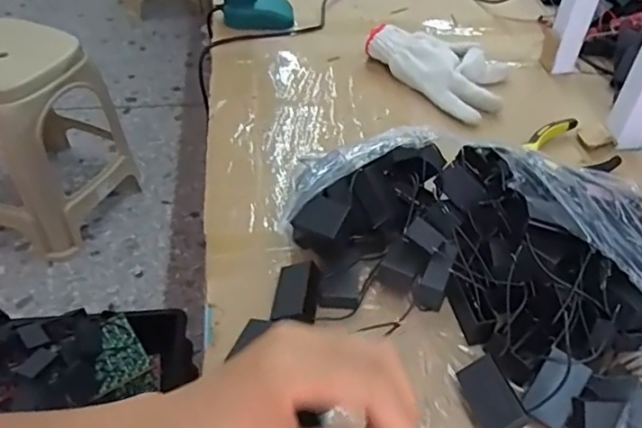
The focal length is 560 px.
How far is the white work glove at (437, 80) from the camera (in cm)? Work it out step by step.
Edges: (370, 31), (502, 105)
Actual size ≈ 18.5 cm
Size in the image = √((502 − 370)² + (105 − 31)²) = 151 px
Distance from the camera = focal length × actual size / size in the image = 560 × 18.5 / 151 = 68.6 cm
